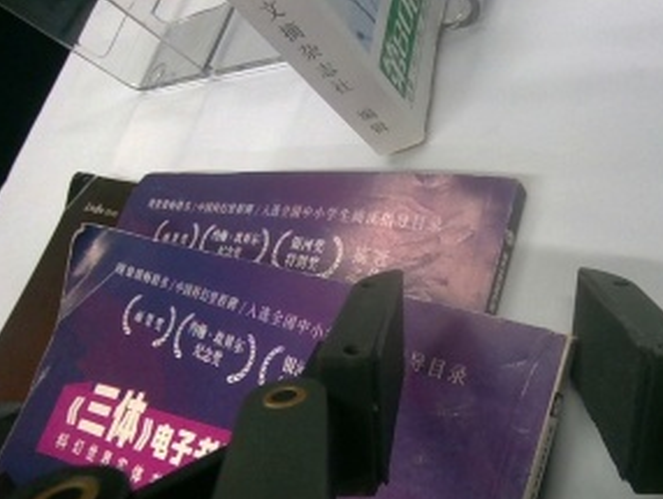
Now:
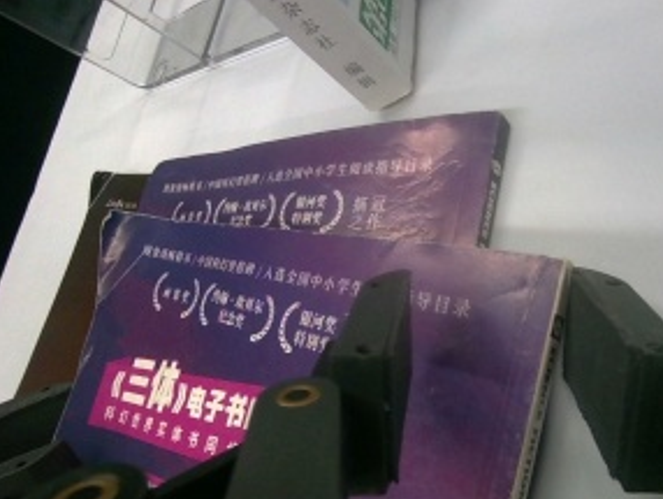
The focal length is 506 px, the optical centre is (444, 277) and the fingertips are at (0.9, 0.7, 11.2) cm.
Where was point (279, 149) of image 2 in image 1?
[278, 182]
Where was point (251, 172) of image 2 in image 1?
[245, 202]
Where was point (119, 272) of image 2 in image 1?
[87, 288]
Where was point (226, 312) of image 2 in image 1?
[202, 346]
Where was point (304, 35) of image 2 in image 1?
[320, 78]
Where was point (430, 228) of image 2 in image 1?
[433, 289]
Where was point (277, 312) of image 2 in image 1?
[258, 353]
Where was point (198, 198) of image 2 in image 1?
[185, 219]
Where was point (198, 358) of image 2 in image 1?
[167, 393]
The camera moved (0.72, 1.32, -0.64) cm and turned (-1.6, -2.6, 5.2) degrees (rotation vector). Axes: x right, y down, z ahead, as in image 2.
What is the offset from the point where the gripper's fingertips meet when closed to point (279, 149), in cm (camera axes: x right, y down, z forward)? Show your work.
In image 1: (278, 182)
Lens distortion: small
Corrected for the turn = (278, 182) rotated by (1.6, 2.6, -5.2) degrees = (294, 183)
Shift in y = 183 − 149 = 34 px
Pixels from centre = 183 − 277 = -94 px
Depth = (focal length × move down − pixels from centre × move ahead) ÷ shift = (506 × 1.32 − (-94) × (-0.64)) ÷ 34 = (667.92 − 60.16) ÷ 34 = 607.76 ÷ 34 = 17.9 cm
Right of the camera = (x − centre x) × depth ÷ focal length = (279 − 444) × 17.9 ÷ 506 = -5.8 cm
Down from the camera = (y − centre y) × depth ÷ focal length = (149 − 277) × 17.9 ÷ 506 = -4.5 cm
Offset = (right, down, depth) − fingertips = (-5.8, -4.5, 17.9) − (0.9, 0.7, 11.2) = (-6.7, -5.2, 6.7) cm
Between the fingers? no
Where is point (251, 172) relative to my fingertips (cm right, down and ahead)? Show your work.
In image 1: (245, 202)
Lens distortion: small
Corrected for the turn = (245, 202) rotated by (1.6, 2.6, -5.2) degrees = (264, 206)
Shift in y = 206 − 172 = 34 px
Pixels from centre = 206 − 277 = -71 px
Depth = (focal length × move down − pixels from centre × move ahead) ÷ shift = (506 × 1.32 − (-71) × (-0.64)) ÷ 34 = (667.92 − 45.44) ÷ 34 = 622.48 ÷ 34 = 18.3 cm
Right of the camera = (x − centre x) × depth ÷ focal length = (251 − 444) × 18.3 ÷ 506 = -7.0 cm
Down from the camera = (y − centre y) × depth ÷ focal length = (172 − 277) × 18.3 ÷ 506 = -3.8 cm
Offset = (right, down, depth) − fingertips = (-7.0, -3.8, 18.3) − (0.9, 0.7, 11.2) = (-7.9, -4.5, 7.1) cm
Between the fingers? no
